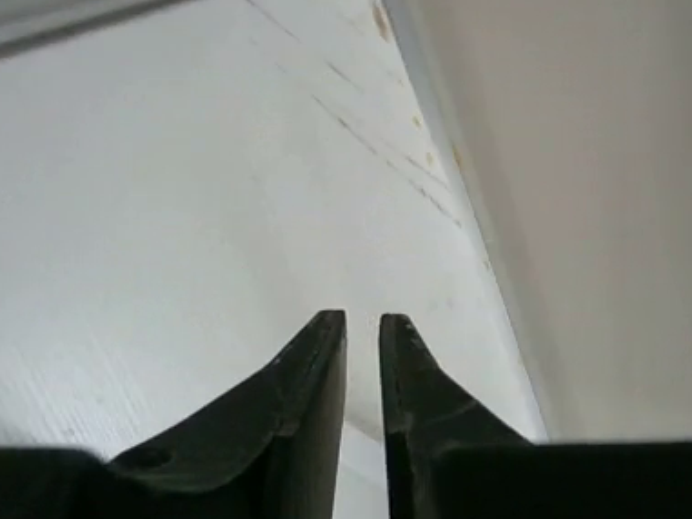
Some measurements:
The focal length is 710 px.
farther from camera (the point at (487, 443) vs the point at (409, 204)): the point at (409, 204)
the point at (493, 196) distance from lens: 64.2 cm
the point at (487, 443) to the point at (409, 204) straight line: 51.8 cm
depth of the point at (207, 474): 6.8 cm
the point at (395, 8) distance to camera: 59.2 cm
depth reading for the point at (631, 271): 56.8 cm
